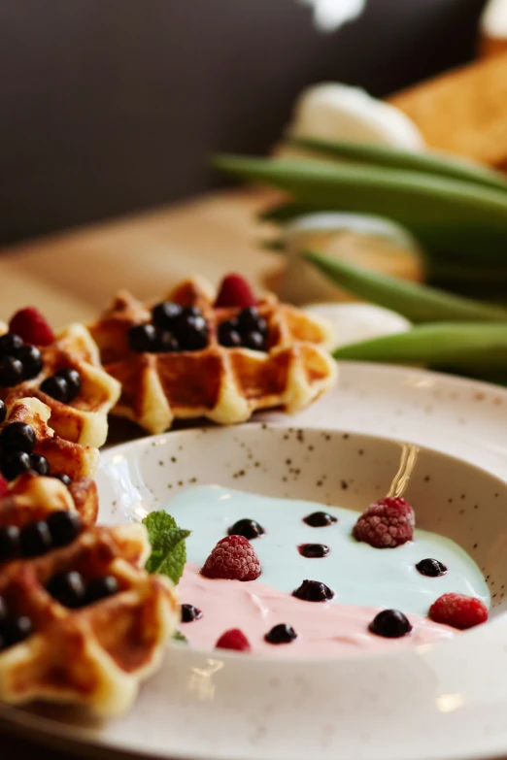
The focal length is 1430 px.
1. Where along the depth axis is the heart-shaped waffle seen at (214, 364), counting from the camera? Reply in plain English.
Approximately 53.6 centimeters.
2. The raspberry seen at (458, 611) vs the heart-shaped waffle seen at (214, 364): which is larger in real life? Reply in plain English.
The heart-shaped waffle, at its longest.
